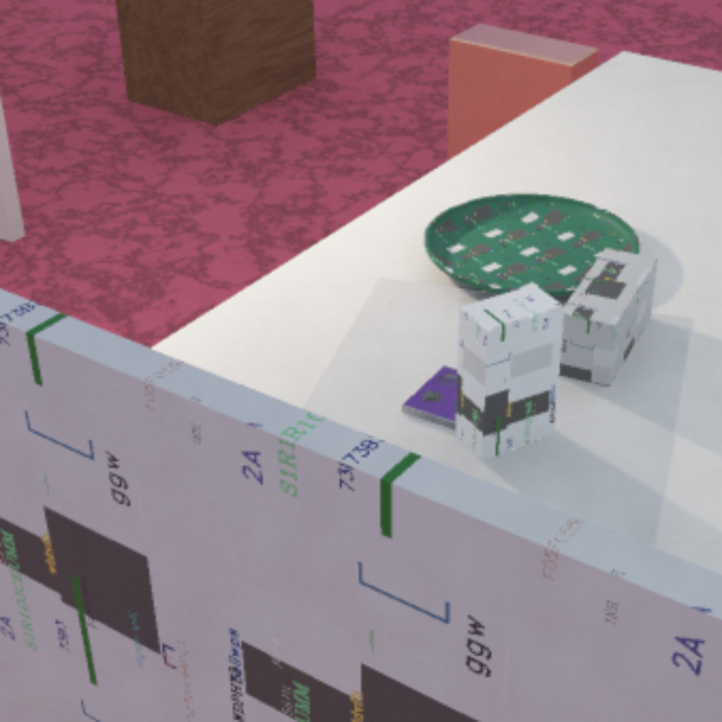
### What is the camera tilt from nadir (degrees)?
Roughly 58°

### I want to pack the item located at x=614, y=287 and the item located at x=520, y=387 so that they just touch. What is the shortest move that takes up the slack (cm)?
Roughly 7 cm

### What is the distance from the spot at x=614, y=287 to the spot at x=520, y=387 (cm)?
Roughly 19 cm

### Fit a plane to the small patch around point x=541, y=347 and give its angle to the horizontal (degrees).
Roughly 90°

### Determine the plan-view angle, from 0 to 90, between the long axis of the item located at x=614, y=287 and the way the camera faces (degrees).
Roughly 27°

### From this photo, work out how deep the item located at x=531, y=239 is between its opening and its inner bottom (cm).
Roughly 2 cm

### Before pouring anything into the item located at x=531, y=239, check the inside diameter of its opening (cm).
Roughly 22 cm

